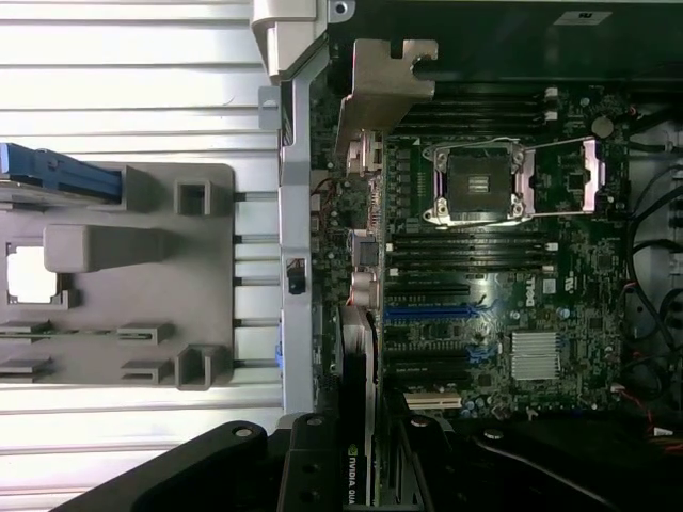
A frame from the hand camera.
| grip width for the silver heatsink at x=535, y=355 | 45 mm. |
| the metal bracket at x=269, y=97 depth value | 240 mm. |
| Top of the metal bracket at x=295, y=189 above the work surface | 167 mm. |
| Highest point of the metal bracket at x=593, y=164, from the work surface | 77 mm. |
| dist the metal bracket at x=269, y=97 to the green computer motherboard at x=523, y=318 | 297 mm. |
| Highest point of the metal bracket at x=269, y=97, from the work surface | 151 mm. |
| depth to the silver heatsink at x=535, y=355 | 386 mm. |
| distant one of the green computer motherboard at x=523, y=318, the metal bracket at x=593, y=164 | The green computer motherboard. |
